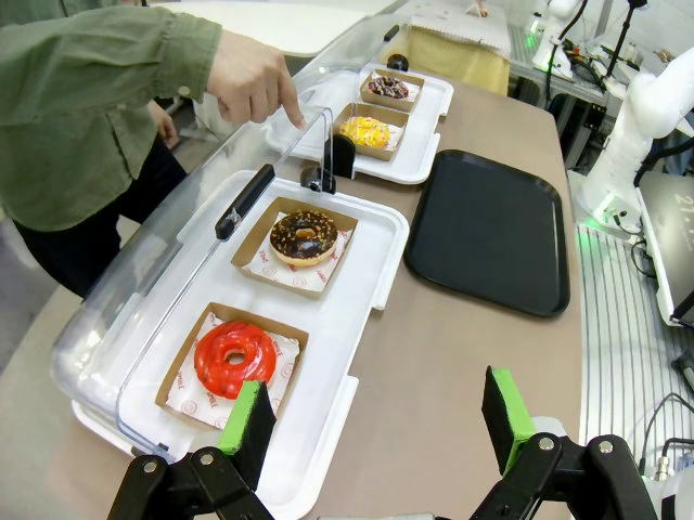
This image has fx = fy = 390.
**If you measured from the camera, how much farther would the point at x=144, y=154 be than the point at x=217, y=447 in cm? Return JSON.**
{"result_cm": 58.7}

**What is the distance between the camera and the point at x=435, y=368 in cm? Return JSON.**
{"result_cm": 46.3}

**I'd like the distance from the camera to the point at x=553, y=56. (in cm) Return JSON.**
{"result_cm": 113.2}

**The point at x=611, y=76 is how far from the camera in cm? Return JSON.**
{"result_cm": 125.5}

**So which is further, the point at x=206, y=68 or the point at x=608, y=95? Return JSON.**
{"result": "point at x=608, y=95"}

